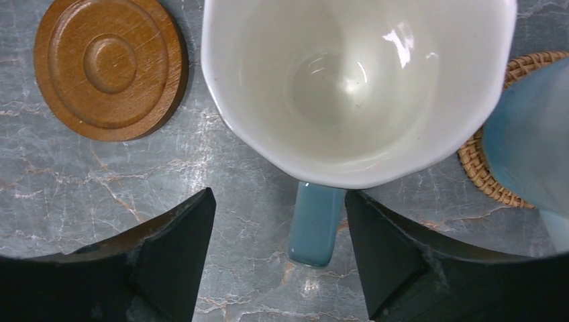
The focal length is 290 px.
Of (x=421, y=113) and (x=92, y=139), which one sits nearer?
(x=421, y=113)

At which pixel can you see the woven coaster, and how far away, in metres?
(490,182), 0.185 metres

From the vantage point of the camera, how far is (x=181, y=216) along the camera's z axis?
0.102 metres

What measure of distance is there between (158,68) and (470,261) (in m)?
0.204

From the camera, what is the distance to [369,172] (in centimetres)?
8.2

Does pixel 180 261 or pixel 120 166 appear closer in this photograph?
pixel 180 261

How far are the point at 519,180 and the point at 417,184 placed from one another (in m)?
0.057

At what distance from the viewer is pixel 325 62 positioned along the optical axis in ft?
0.584

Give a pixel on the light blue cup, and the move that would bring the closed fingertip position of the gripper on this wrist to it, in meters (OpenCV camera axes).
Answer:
[355, 87], offset (0.046, -0.063, 0.029)

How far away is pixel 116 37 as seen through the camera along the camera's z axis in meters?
0.199

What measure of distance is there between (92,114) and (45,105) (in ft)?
0.156

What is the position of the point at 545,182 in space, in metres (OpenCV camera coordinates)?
(0.116, 0.009, 0.128)

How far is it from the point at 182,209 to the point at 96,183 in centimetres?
15.1

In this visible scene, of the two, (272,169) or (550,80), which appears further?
(272,169)

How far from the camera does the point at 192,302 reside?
114mm

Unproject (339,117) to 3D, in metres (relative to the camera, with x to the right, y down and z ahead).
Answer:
(0.036, -0.028, 0.186)

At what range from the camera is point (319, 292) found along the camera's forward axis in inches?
8.27

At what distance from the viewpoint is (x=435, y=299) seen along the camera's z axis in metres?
0.064

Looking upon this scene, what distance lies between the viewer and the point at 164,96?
196mm
